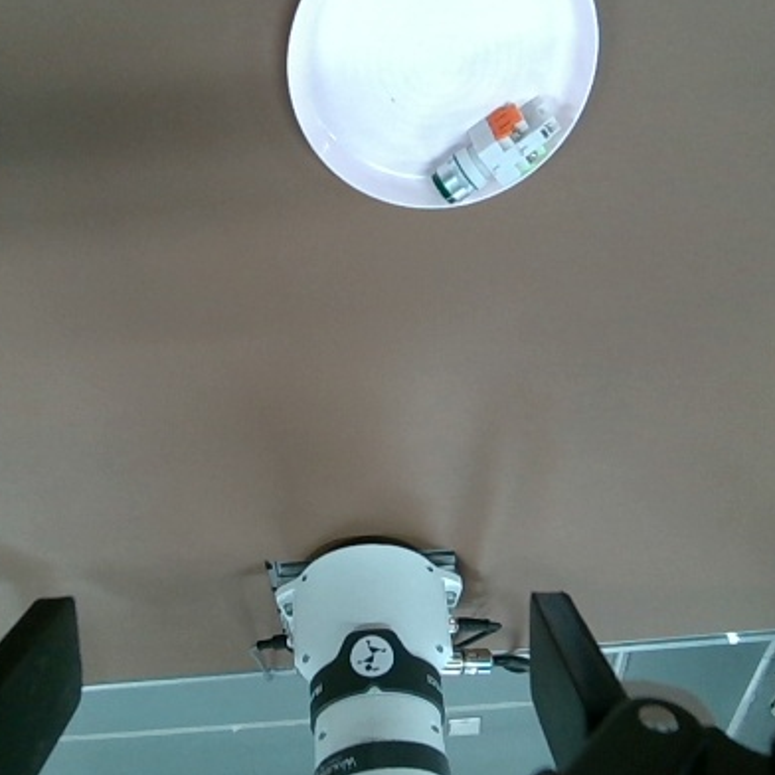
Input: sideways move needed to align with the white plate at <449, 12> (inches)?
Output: 2.8 inches to the right
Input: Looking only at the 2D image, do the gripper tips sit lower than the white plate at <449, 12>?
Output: yes
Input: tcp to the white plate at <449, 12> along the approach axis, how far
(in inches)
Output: about 12.3 inches
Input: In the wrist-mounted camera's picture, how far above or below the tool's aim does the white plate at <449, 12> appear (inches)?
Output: 8.3 inches up
